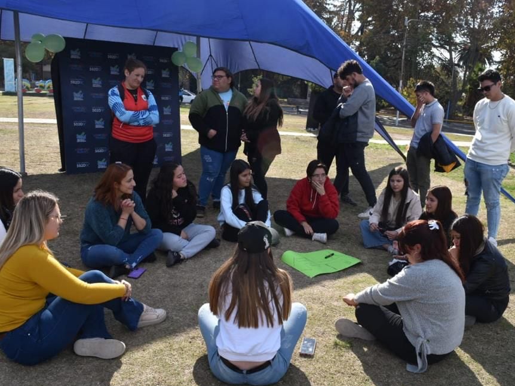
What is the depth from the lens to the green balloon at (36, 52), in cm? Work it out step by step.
Edges: (24, 52), (45, 52)
Actual size parallel to the image plane ~ 30.9 cm
Apparent size = 45 - 24 = 21 px
Focal length ~ 480 px
Depth = focal length * actual size / apparent size = 480 * 30.9 / 21 = 706.3 cm
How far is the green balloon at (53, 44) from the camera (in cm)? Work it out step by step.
Edges: (43, 43), (65, 43)
Actual size parallel to the image plane ~ 32.7 cm
Apparent size = 65 - 43 = 22 px
Depth = focal length * actual size / apparent size = 480 * 32.7 / 22 = 713.5 cm
